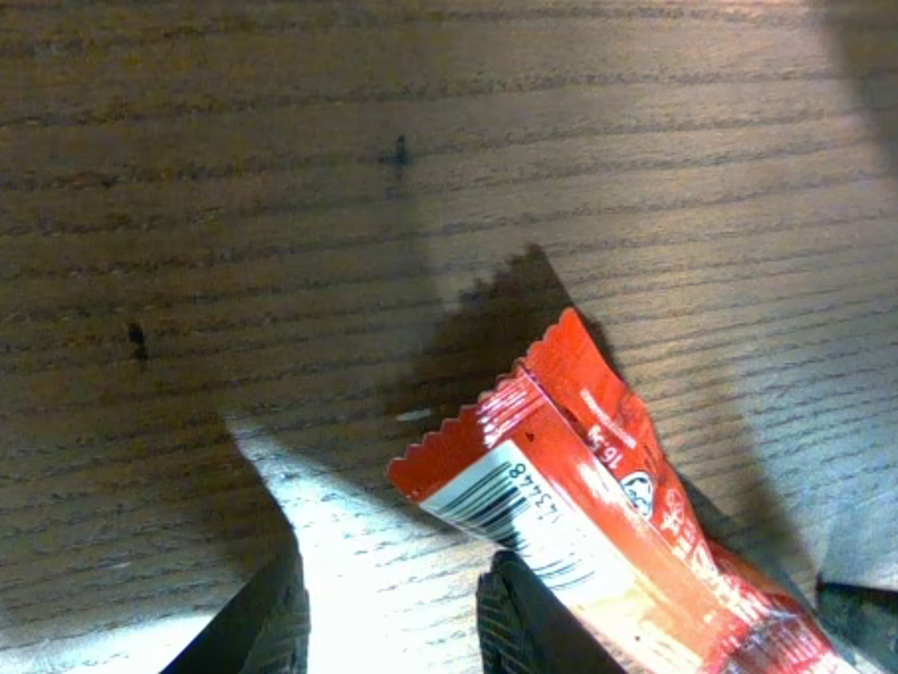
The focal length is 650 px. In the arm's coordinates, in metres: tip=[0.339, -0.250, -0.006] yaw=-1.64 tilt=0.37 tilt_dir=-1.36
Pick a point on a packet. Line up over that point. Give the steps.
Packet: at (544, 472)
Where the gripper would land: (370, 565)
Error right in the picture ≈ 0.020 m
Error up in the picture ≈ 0.020 m
Picture right, in the arm's axes = (cos(yaw), sin(yaw)) = (cos(-1.64), sin(-1.64)) = (-0.069, -0.998)
Picture up, in the arm's axes = (-sin(yaw), cos(yaw)) = (0.998, -0.069)
Move = error right × picture right + error up × picture up = 0.020 × (-0.069, -0.998) + 0.020 × (0.998, -0.069) = (0.019, -0.021) m
New position = tip + move = (0.339, -0.250) + (0.019, -0.021) = (0.358, -0.271) m
Distance to move = √(0.019² + (-0.021)²) = 0.028 m
Lined up before moving (within 0.02 m)? 0.028 ≥ 0.02, so no
